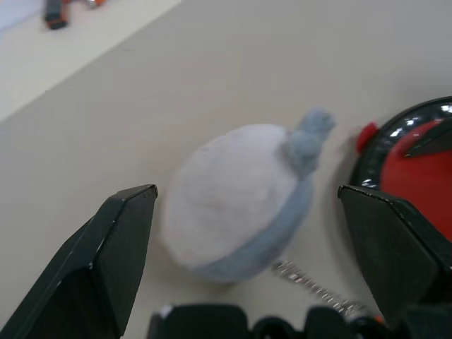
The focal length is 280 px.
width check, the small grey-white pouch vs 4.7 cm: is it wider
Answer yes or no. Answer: Yes.
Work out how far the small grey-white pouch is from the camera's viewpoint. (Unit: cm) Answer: Approx. 12.5 cm.
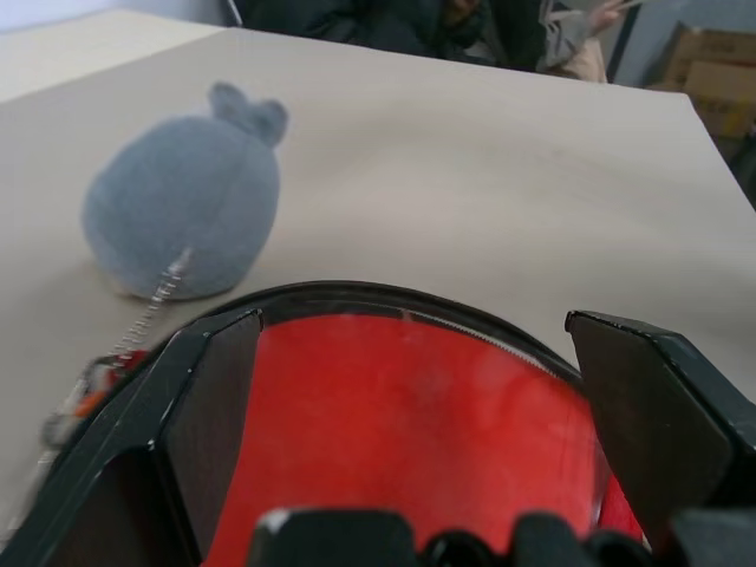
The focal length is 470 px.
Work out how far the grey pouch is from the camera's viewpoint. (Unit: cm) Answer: Approx. 19.9 cm.
